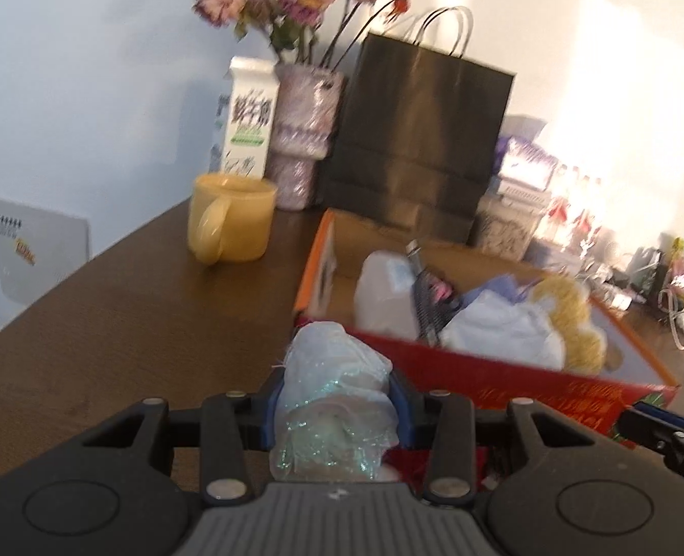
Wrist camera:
In this picture, how far from the camera is point 450,121?
Answer:
56.9cm
Please tell me the depth of the yellow mug near 232,216 as seen from the camera.
Answer:
37.8cm
Report the depth value at point 643,117.
Answer:
60.9cm
What's the spatial distance between point 643,117 and the yellow mug near 232,216?
Answer:
88.9cm
